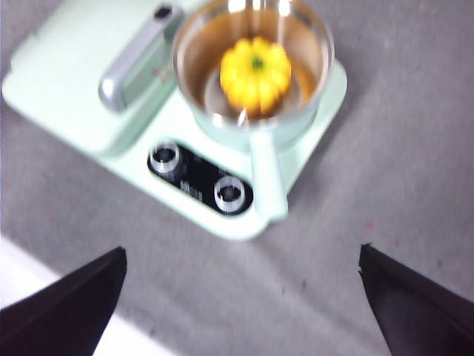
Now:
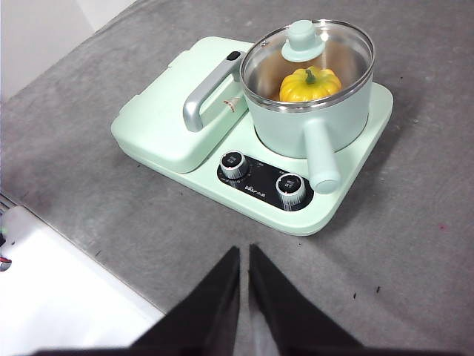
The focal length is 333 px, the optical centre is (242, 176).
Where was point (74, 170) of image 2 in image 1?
out of view
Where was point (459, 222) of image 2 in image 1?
[384, 220]
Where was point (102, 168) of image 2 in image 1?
[1, 123]
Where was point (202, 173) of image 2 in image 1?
[128, 162]
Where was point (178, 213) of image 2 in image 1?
[104, 193]
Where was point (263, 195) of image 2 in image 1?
[199, 194]
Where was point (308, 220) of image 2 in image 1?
[246, 229]
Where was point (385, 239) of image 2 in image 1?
[317, 234]
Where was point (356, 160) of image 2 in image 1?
[300, 160]
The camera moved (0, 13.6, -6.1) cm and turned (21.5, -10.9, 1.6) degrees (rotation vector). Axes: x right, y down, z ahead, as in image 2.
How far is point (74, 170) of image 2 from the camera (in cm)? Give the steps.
In image 1: out of view, so can't triangulate
Depth by eye ≈ 59.5 cm
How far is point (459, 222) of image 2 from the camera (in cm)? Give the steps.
In image 1: (384, 220)
Lens distortion: small
With the camera's turn undone = (384, 220) rotated by (-21.5, 10.9, -1.6) degrees = (499, 370)
Parallax in y = 370 − 222 = 148 px
Pixels from centre = 370 − 176 = 194 px
Depth = (focal length × move down − pixels from centre × move ahead) / parallax = (333 × 13.6 − 194 × (-6.1)) / 148 = (4528.8 − (-1183.4)) / 148 = 5712.2 / 148 = 38.6 cm
